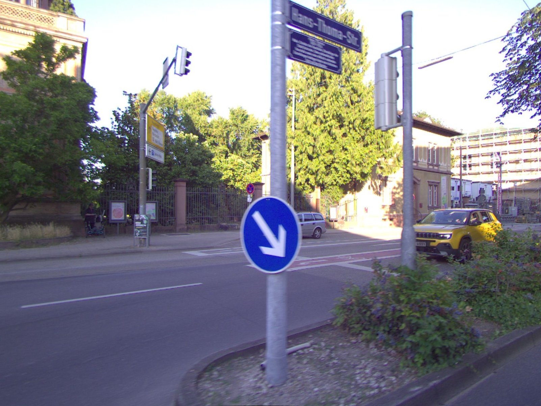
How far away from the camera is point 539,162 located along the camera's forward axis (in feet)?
228

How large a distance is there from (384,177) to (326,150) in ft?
29.5

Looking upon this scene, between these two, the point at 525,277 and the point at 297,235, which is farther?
the point at 525,277

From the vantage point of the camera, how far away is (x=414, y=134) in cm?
3531

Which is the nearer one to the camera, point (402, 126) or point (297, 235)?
point (297, 235)

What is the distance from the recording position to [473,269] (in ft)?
16.1

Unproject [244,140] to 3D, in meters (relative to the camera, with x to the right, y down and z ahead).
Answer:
(-4.26, -9.85, 54.73)

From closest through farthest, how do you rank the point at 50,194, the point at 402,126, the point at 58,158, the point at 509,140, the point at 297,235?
the point at 297,235, the point at 402,126, the point at 58,158, the point at 50,194, the point at 509,140

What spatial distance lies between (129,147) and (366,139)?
669 inches

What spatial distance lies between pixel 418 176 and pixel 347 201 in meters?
10.1

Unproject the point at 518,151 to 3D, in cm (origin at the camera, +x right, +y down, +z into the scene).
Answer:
(5348, -1066, 7335)

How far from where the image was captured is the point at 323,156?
2441 centimetres

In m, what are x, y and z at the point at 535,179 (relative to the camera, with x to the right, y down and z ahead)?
(55.42, -4.75, 71.32)

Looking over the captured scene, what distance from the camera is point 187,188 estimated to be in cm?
2233

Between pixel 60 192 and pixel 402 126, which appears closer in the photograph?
pixel 402 126

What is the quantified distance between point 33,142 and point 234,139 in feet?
146

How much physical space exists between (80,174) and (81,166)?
1.34 feet

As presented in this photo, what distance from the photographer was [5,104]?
1117 cm

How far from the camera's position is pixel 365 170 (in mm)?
25729

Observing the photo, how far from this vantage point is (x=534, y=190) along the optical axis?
71.3m

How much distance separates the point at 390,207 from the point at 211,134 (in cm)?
2884

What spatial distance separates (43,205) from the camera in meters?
15.8

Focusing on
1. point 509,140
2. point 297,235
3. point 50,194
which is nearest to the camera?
point 297,235
